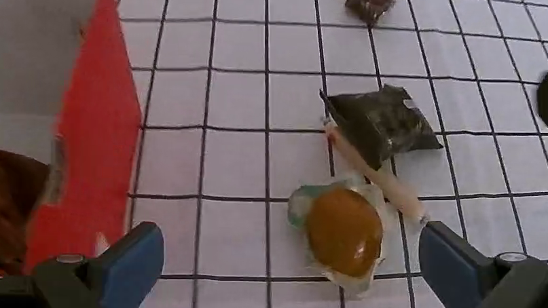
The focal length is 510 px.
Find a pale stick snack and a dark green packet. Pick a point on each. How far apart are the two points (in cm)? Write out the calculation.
Pale stick snack: at (388, 182), depth ~ 27.7 cm
Dark green packet: at (381, 121), depth ~ 26.3 cm
Offset across the image ~ 3.5 cm
Depth offset = 27.7 - 26.3 = 1.4 cm
Distance = sqrt(offset across the image**2 + depth offset**2) = sqrt(3.5**2 + 1.4**2) = 3.8 cm
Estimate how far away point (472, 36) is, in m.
0.37
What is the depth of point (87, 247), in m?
0.19
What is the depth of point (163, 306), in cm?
23.0
